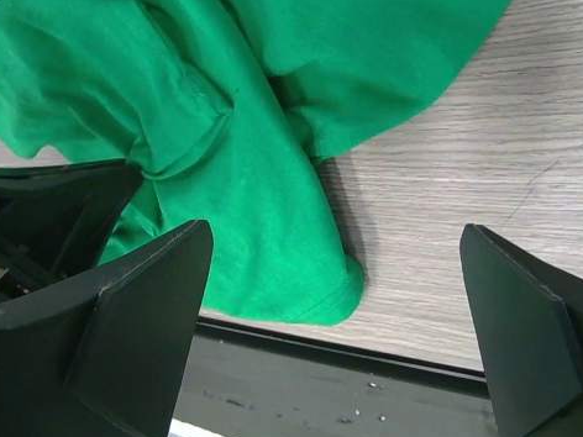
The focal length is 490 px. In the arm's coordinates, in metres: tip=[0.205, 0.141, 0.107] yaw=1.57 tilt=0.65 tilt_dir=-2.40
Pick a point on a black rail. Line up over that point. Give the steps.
Black rail: at (316, 399)
Spot straight below the gripper: (428, 142)
Offset right in the image ≈ -0.065 m
Offset up in the image ≈ -0.200 m
Image right, in the arm's axes = (cos(yaw), sin(yaw)) = (cos(1.57), sin(1.57)) = (0.001, 1.000)
Image up, in the arm's axes = (-sin(yaw), cos(yaw)) = (-1.000, 0.001)
Move = offset right × image right + offset up × image up = -0.065 × (0.001, 1.000) + (-0.200) × (-1.000, 0.001) = (0.200, -0.065) m
Goal = tip + move = (0.205, 0.141) + (0.200, -0.065) = (0.405, 0.076) m
Distance to move = √(0.200² + (-0.065)²) = 0.210 m
Already lined up (within 0.02 m)? 0.210 ≥ 0.02, so no
